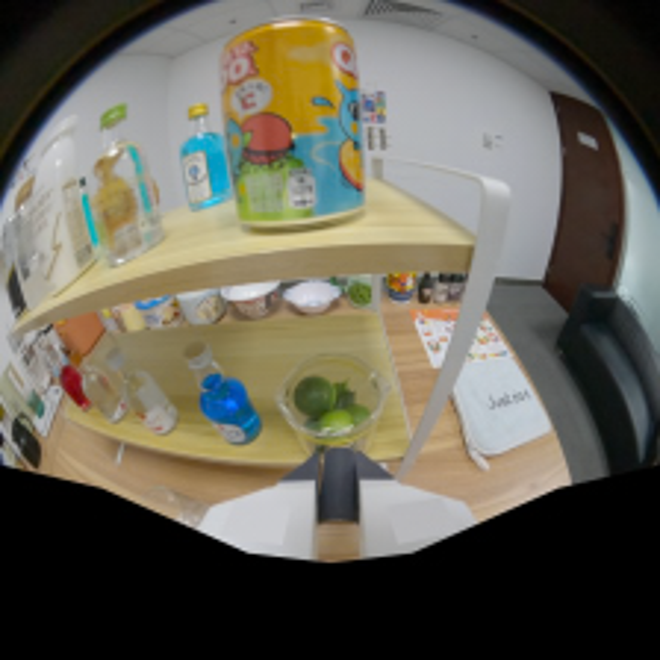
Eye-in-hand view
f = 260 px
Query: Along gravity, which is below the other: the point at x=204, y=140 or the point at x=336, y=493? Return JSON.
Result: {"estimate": "point at x=336, y=493"}
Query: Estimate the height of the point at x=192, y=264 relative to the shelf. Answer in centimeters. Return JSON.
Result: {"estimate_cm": 17.0}
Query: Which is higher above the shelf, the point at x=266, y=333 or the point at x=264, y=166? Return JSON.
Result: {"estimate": "point at x=264, y=166"}
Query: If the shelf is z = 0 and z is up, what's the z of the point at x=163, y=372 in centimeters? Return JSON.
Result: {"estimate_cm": 0.0}
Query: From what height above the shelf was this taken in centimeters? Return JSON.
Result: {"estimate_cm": 19.9}
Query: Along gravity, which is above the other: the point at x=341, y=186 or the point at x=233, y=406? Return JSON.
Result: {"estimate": "point at x=341, y=186"}
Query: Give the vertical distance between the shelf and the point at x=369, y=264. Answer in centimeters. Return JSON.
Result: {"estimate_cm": 16.3}
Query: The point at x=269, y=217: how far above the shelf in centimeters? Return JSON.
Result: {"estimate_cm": 17.8}
